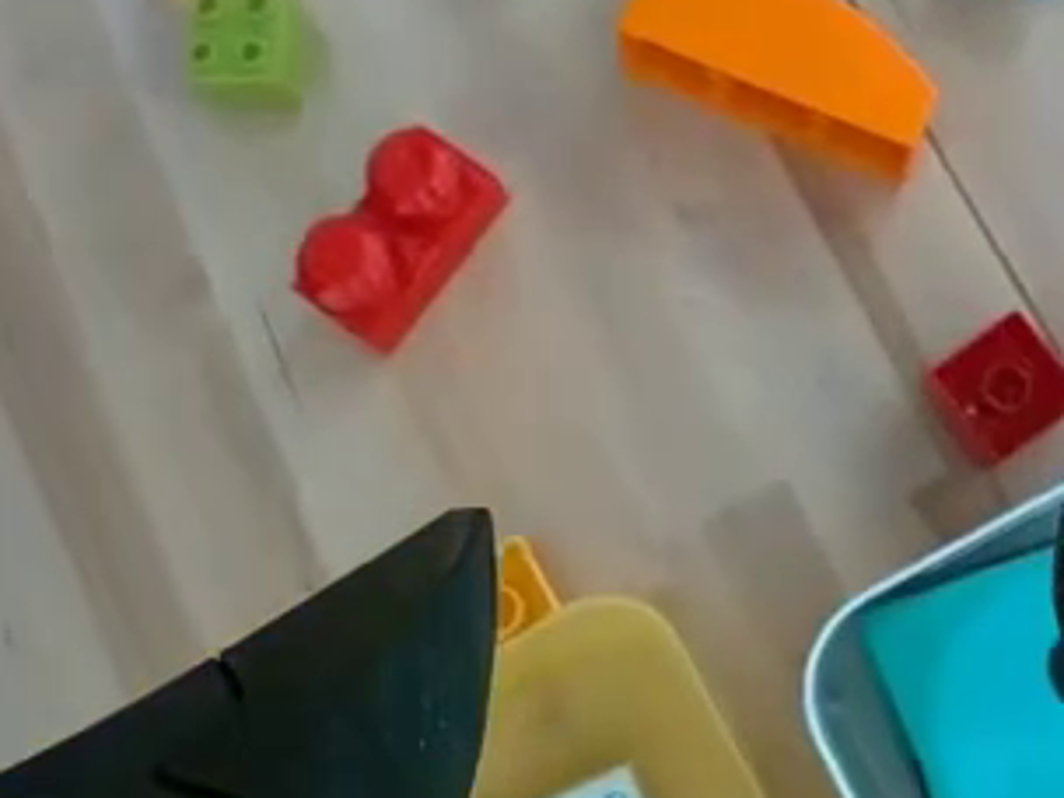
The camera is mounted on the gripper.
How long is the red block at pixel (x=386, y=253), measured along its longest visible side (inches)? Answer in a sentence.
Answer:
Based on the photo, the length of the red block at pixel (x=386, y=253) is estimated at 2.4 inches.
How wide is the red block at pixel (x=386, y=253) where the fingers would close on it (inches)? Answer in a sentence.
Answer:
A gripper closing on the red block at pixel (x=386, y=253) needs an opening of about 1.3 inches.
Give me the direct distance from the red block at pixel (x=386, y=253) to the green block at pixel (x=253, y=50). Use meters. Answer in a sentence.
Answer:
The 3D distance between the red block at pixel (x=386, y=253) and the green block at pixel (x=253, y=50) comes to 0.087 meters.
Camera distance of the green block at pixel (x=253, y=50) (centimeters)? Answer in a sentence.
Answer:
The distance between the lens and the green block at pixel (x=253, y=50) is 35.2 centimeters.
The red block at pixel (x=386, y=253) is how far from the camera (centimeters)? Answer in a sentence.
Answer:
The red block at pixel (x=386, y=253) has a depth from the camera of 32.4 centimeters.
